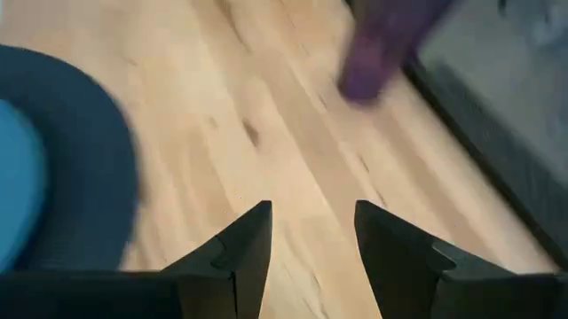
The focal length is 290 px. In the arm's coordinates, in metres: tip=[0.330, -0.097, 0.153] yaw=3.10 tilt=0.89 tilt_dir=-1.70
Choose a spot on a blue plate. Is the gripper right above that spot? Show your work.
Blue plate: at (22, 159)
Going straight down, the gripper lands at: (277, 276)
Error right in the picture ≈ -0.225 m
Error up in the picture ≈ 0.085 m
Picture right, in the arm's axes = (cos(yaw), sin(yaw)) = (cos(3.10), sin(3.10)) = (-0.999, 0.042)
Picture up, in the arm's axes = (-sin(yaw), cos(yaw)) = (-0.042, -0.999)
Move = error right × picture right + error up × picture up = -0.225 × (-0.999, 0.042) + 0.085 × (-0.042, -0.999) = (0.221, -0.094) m
New position = tip + move = (0.330, -0.097) + (0.221, -0.094) = (0.551, -0.191) m
Distance to move = √(0.221² + (-0.094)²) = 0.240 m
Lined up (within 0.02 m)? 0.240 ≥ 0.02, so no
